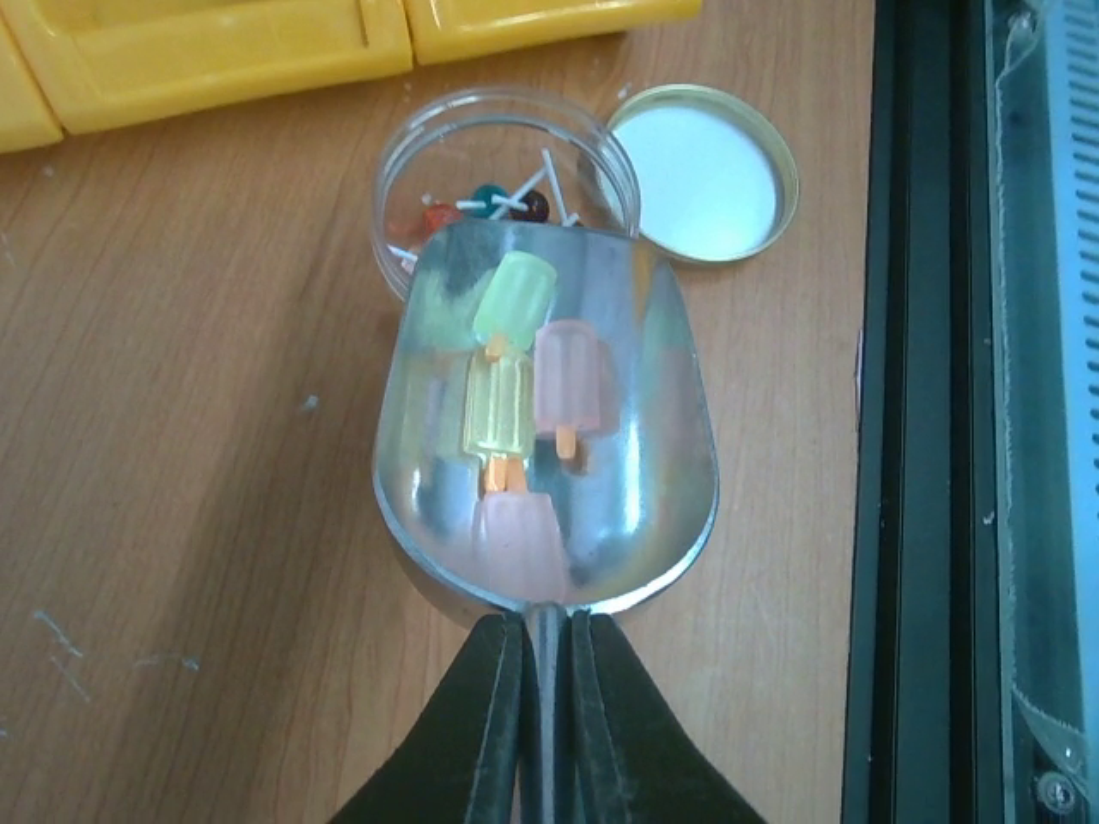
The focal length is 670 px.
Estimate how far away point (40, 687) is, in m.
0.200
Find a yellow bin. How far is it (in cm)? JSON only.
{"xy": [112, 60], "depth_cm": 21.5}
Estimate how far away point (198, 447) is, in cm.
22.8
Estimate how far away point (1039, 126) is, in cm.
32.2
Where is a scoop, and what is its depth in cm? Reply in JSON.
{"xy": [620, 527], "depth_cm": 11.4}
